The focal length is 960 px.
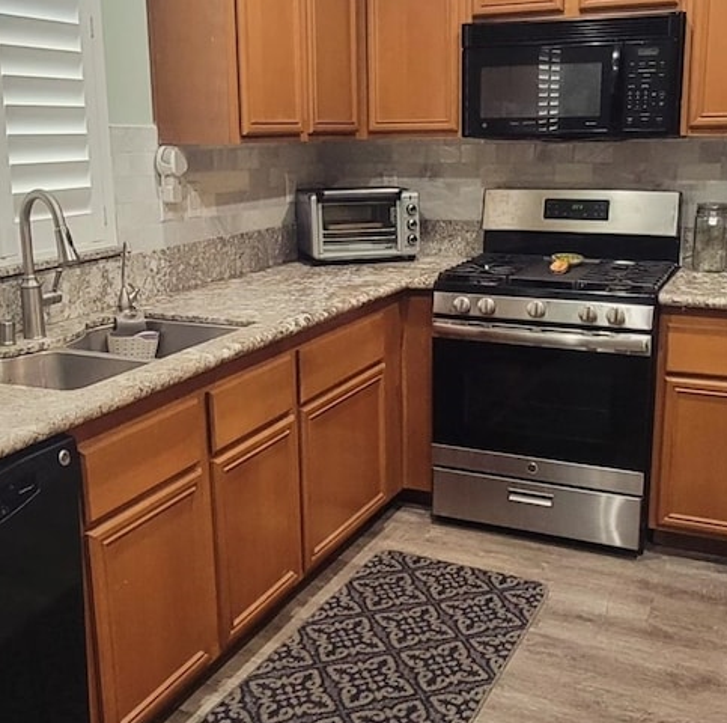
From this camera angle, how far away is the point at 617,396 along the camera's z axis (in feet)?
10.2

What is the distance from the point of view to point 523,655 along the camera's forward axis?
2618 millimetres

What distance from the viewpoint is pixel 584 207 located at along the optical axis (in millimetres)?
3643

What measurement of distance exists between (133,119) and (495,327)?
52.2 inches

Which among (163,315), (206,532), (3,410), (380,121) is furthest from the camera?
(380,121)

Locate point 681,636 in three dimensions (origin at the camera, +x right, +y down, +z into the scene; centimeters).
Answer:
(91, 79, 271)

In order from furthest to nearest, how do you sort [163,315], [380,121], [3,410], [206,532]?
[380,121] > [163,315] > [206,532] > [3,410]

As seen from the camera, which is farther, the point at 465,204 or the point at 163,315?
the point at 465,204

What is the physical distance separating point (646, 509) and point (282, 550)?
128cm

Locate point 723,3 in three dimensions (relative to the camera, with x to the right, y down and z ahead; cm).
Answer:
(116, -115, 312)

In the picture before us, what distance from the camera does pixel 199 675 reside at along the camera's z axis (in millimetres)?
2446

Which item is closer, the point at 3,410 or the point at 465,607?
the point at 3,410

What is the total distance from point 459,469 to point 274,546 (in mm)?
932

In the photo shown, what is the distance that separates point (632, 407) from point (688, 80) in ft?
3.62

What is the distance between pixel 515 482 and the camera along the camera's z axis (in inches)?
131

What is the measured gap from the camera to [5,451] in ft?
5.61

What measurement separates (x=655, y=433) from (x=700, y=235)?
2.57 ft

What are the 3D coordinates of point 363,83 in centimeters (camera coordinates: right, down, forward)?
(0, -105, 370)

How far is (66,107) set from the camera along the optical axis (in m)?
2.76

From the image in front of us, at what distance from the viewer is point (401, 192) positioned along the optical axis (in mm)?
3690

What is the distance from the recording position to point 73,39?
2779 millimetres

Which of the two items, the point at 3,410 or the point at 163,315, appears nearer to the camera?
the point at 3,410

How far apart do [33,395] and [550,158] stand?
2380 mm
